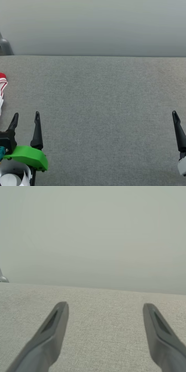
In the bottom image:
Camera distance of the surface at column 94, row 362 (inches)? 10.7 inches
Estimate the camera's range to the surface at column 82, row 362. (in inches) 10.8 inches
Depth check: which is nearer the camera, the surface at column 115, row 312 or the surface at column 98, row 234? the surface at column 115, row 312
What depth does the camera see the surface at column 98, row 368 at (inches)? 10.4 inches
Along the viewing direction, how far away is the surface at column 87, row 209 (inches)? 24.0 inches
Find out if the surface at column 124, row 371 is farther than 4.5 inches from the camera yes
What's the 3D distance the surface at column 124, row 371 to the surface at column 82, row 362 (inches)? 2.5 inches
